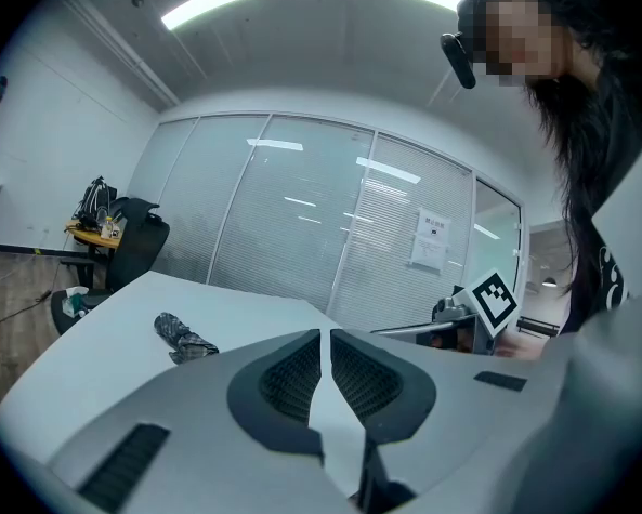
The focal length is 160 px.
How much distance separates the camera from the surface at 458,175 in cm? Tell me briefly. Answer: 123cm.
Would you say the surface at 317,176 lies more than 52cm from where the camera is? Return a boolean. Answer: True
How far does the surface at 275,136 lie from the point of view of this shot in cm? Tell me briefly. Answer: The surface at 275,136 sits about 133cm away.
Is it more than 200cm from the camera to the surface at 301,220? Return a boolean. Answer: False
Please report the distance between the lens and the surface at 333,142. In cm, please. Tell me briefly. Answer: The surface at 333,142 sits about 130cm away.
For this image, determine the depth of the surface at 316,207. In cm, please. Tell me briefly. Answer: It's roughly 128cm from the lens.
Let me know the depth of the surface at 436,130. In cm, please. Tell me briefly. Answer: The surface at 436,130 sits about 126cm away.
